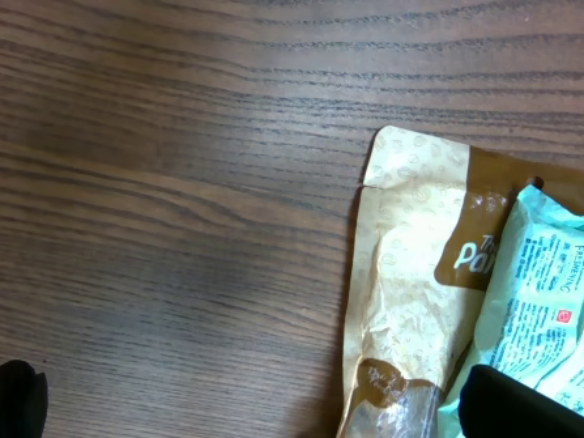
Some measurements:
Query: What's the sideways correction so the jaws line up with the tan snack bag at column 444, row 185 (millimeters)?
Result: The left/right gap between the gripper fingers and the tan snack bag at column 444, row 185 measures 91 millimeters right.
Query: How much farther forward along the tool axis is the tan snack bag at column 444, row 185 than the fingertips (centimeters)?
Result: To be level with the tan snack bag at column 444, row 185, the gripper must still advance 10.8 centimeters.
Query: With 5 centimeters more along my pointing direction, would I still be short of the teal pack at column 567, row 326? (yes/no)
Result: yes
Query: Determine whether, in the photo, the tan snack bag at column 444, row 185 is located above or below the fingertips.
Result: The tan snack bag at column 444, row 185 appears above the fingertips in the photo.
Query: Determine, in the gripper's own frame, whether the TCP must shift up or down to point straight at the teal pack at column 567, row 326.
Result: In the gripper's frame, the vertical direction toward the teal pack at column 567, row 326 is down.
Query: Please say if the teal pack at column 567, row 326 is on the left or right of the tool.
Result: In the photo, the teal pack at column 567, row 326 is found to the right of the gripper.
